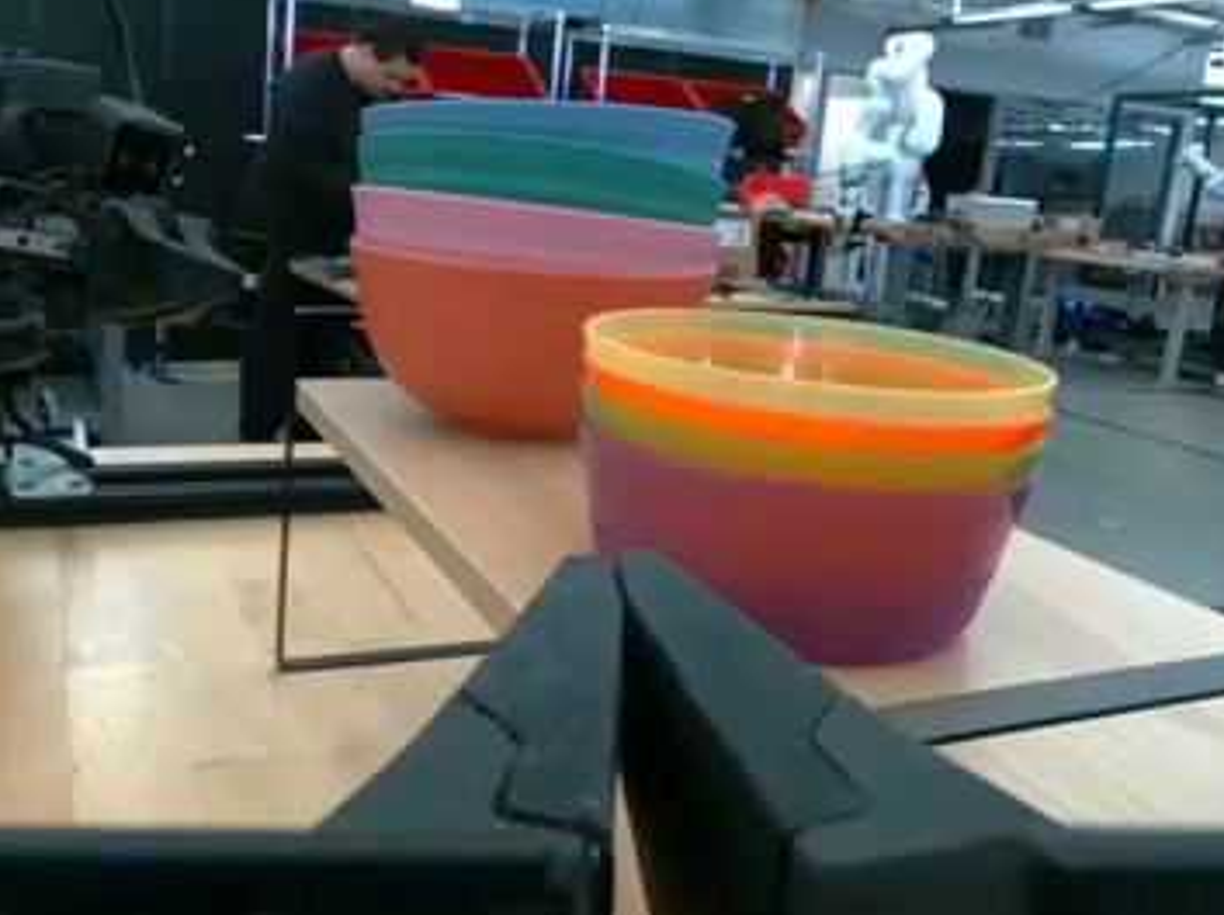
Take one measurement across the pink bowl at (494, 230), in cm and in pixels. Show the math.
Physical size ≈ 13.5 cm
Edges: (359, 214), (713, 259)
Size in pixels = √((713 − 359)² + (259 − 214)²) = 357 px
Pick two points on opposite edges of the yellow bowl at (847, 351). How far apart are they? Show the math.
Physical size ≈ 11.1 cm
Edges: (589, 339), (1050, 397)
Size in pixels = √((1050 − 589)² + (397 − 339)²) = 465 px
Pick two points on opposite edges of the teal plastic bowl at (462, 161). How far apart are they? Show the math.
Physical size ≈ 13.7 cm
Edges: (360, 148), (722, 194)
Size in pixels = √((722 − 360)² + (194 − 148)²) = 365 px
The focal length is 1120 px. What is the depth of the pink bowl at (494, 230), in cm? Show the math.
Distance from the camera = focal length × physical size / size in pixels = 1120 × 13.5 / 357 = 42.4 cm
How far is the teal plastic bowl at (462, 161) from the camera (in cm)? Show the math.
Distance from the camera = focal length × physical size / size in pixels = 1120 × 13.7 / 365 = 42.0 cm
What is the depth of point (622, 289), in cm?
40.1
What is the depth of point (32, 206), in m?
0.58
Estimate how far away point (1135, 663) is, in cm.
27.3
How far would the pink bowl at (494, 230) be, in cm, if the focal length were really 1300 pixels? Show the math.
Distance from the camera = focal length × physical size / size in pixels = 1300 × 13.5 / 357 = 49.2 cm
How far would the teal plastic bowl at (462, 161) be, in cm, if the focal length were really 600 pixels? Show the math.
Distance from the camera = focal length × physical size / size in pixels = 600 × 13.7 / 365 = 22.5 cm
